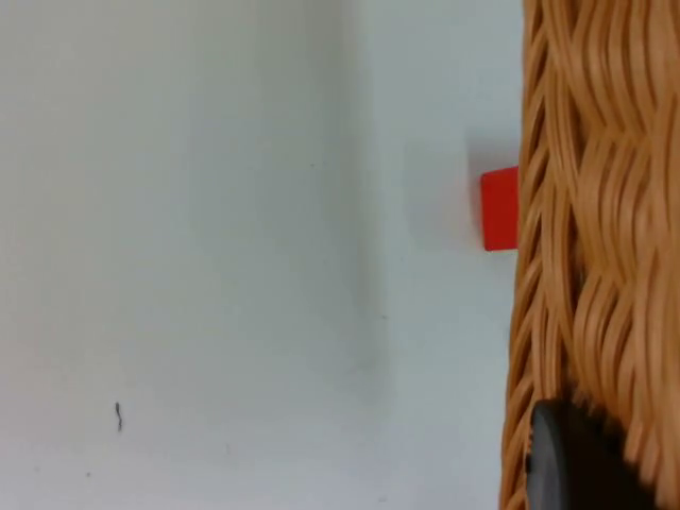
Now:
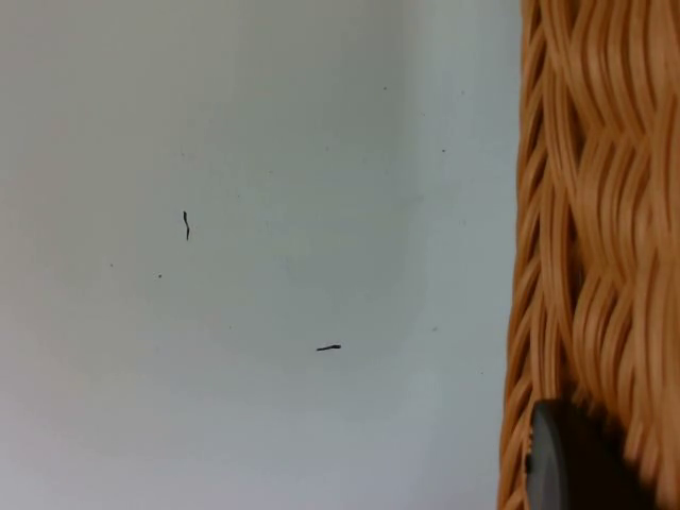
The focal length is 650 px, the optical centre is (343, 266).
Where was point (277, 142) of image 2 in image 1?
[218, 322]
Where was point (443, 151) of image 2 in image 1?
[385, 316]
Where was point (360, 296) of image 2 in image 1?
[308, 474]
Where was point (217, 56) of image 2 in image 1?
[156, 243]
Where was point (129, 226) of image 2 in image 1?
[57, 425]
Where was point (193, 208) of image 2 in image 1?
[128, 398]
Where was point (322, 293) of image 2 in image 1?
[267, 475]
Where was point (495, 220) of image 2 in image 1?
[440, 381]
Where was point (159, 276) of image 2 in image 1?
[90, 476]
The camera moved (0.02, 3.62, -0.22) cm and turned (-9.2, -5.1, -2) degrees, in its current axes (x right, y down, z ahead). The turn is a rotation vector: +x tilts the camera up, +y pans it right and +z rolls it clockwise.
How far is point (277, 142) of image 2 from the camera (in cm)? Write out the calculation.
Match in image 1: (218, 322)
Lens distortion: small
Without the rotation = (218, 322) rotated by (9.2, 5.1, 2) degrees = (277, 214)
Disparity in y = 214 - 142 = 72 px
Pixels from centre = 214 - 266 = -52 px
Depth = (focal length · move down - pixels from centre · move ahead) / disparity = (650 · 3.62 - (-52) · (-0.22)) / 72 = (2353 - 11.44) / 72 = 2341.56 / 72 = 32.5 cm
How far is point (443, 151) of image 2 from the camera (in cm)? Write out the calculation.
Match in image 1: (385, 316)
Lens distortion: small
Without the rotation = (385, 316) rotated by (9.2, 5.1, 2) degrees = (444, 214)
Disparity in y = 214 - 151 = 63 px
Pixels from centre = 214 - 266 = -52 px
Depth = (focal length · move down - pixels from centre · move ahead) / disparity = (650 · 3.62 - (-52) · (-0.22)) / 63 = (2353 - 11.44) / 63 = 2341.56 / 63 = 37.2 cm
